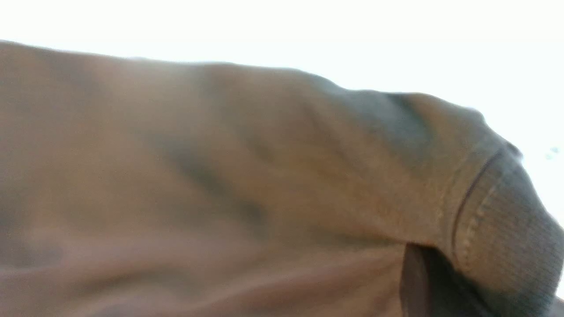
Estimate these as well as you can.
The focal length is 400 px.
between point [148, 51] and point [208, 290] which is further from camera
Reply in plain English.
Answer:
Comparing how far point [148, 51] and point [208, 290] are from the camera, the farther is point [148, 51].
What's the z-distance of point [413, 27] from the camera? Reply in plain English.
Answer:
From where the picture was taken, point [413, 27] is about 245 millimetres away.
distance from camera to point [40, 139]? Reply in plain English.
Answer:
The depth at point [40, 139] is 168 millimetres.
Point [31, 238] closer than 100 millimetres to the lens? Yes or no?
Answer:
no
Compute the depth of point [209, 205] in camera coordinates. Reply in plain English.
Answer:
Point [209, 205] lies at roughly 160 millimetres from the camera.
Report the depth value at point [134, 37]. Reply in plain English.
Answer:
The depth at point [134, 37] is 235 millimetres.
